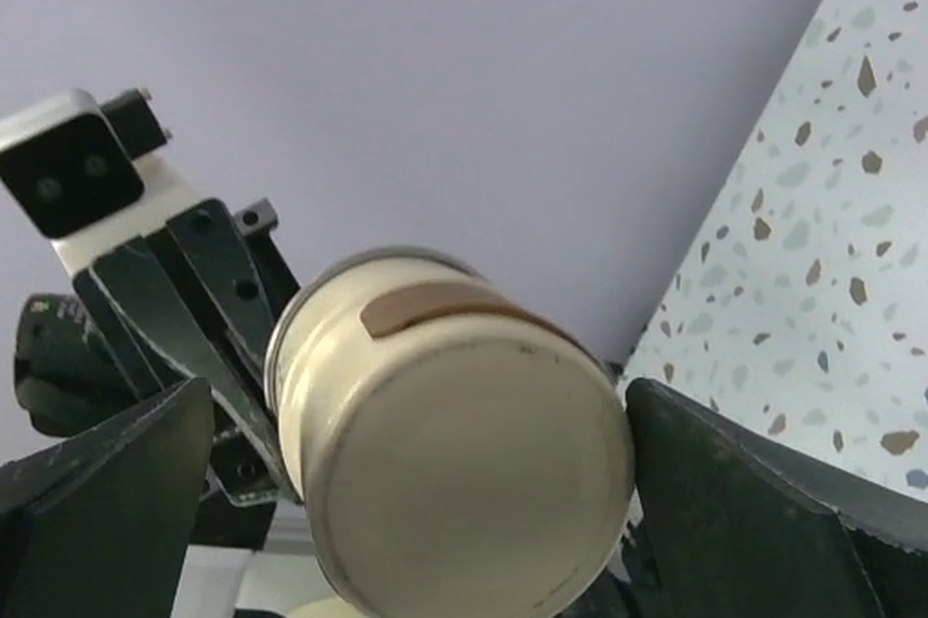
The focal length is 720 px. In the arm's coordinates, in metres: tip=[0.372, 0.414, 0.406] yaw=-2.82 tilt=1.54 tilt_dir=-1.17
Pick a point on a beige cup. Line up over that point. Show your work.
Beige cup: at (456, 443)
Where the gripper would land: (417, 394)
Gap right in the picture ≈ 0.018 m
Gap up in the picture ≈ -0.019 m
Picture right, in the arm's axes = (cos(yaw), sin(yaw)) = (cos(-2.82), sin(-2.82)) = (-0.949, -0.316)
Picture up, in the arm's axes = (-sin(yaw), cos(yaw)) = (0.316, -0.949)
Move = gap right × picture right + gap up × picture up = 0.018 × (-0.949, -0.316) + (-0.019) × (0.316, -0.949) = (-0.023, 0.012) m
Target = tip + move = (0.372, 0.414) + (-0.023, 0.012) = (0.349, 0.426) m
Length of the move = √((-0.023)² + 0.012²) = 0.026 m
Lined up before the move (within 0.02 m)? 0.026 ≥ 0.02, so no
